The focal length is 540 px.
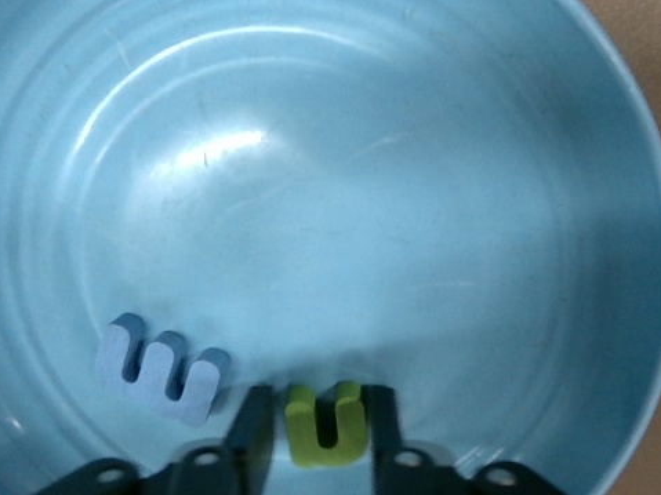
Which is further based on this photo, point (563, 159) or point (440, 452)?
point (440, 452)

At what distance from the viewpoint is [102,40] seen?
0.137 meters

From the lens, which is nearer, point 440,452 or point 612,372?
point 612,372

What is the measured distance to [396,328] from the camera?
5.96 inches

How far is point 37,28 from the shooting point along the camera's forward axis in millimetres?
133

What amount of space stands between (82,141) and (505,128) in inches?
4.43

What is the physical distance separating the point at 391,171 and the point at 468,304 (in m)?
0.042

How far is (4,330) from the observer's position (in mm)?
160

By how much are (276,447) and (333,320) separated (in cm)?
4.6

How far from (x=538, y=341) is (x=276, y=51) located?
103 mm

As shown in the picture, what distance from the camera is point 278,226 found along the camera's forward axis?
148 mm

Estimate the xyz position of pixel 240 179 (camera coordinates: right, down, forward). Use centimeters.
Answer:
(-2.4, -1.8, 14.6)

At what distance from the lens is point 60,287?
0.522 ft

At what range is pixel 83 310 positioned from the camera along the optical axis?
161mm

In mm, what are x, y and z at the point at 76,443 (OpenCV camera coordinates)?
(-78, 61, 169)

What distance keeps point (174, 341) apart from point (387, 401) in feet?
0.210

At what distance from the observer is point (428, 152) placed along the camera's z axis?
13.8 centimetres

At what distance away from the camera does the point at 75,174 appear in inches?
5.91

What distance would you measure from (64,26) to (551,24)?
11.6cm

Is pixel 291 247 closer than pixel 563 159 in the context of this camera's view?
No

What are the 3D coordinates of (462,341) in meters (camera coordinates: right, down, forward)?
(0.037, 0.026, 0.149)
